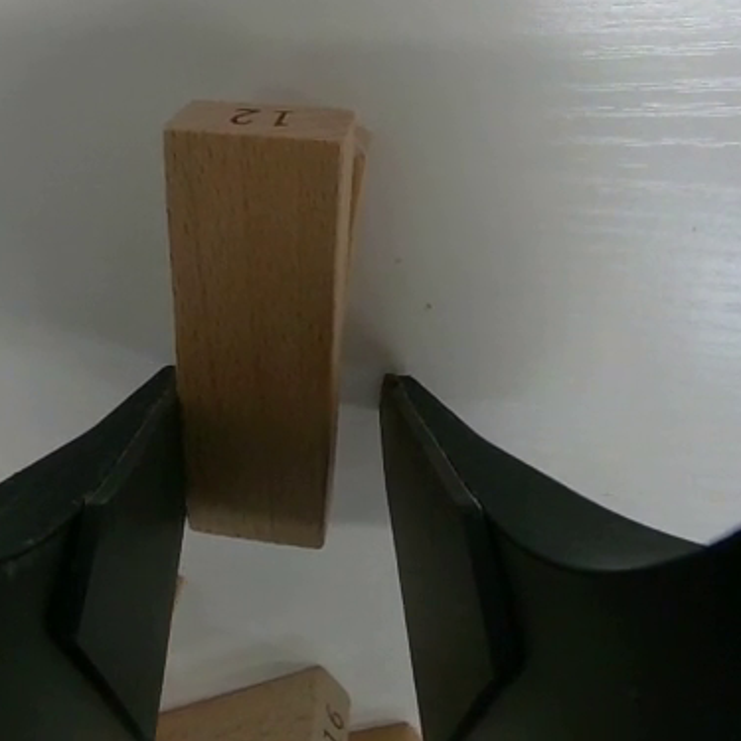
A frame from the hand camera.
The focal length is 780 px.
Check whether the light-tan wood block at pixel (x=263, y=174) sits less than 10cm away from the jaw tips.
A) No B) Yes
B
